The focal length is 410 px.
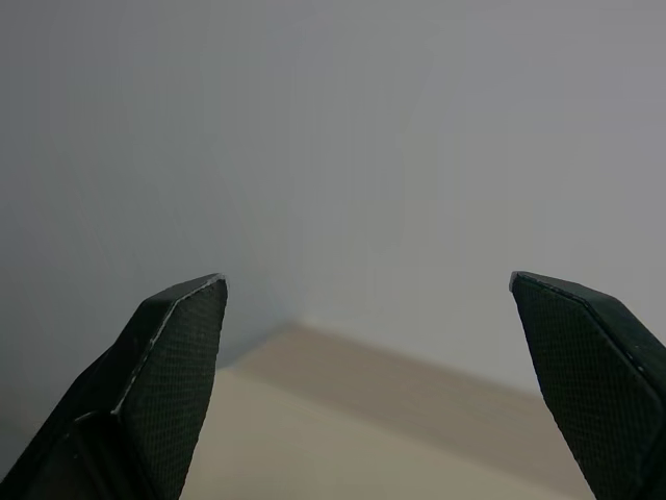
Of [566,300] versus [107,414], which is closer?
[107,414]

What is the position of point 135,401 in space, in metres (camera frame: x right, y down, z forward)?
(-0.029, 0.022, 0.059)

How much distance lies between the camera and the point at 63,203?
32.30 inches

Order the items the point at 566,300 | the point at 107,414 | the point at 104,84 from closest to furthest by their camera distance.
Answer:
the point at 107,414 → the point at 566,300 → the point at 104,84

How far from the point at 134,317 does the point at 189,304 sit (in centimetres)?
1.1

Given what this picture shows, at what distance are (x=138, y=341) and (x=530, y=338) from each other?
0.272 feet

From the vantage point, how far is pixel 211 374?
92 millimetres

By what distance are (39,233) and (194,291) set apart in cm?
97.3

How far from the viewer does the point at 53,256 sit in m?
0.850

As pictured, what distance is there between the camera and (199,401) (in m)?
0.084

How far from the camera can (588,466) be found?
72mm

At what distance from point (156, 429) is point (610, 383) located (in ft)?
0.241

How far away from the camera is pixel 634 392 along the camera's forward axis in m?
0.061

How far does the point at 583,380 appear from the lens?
73mm

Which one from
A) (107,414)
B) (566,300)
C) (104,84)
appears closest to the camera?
(107,414)

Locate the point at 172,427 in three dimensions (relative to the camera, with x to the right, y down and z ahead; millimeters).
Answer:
(-28, 30, 70)

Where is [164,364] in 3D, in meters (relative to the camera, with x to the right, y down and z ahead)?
(-0.028, 0.019, 0.068)

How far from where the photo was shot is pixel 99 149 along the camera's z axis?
778 millimetres

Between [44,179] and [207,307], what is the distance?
941mm

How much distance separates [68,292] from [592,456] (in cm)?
98.8

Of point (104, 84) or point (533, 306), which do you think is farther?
point (104, 84)

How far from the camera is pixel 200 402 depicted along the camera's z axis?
3.33 inches
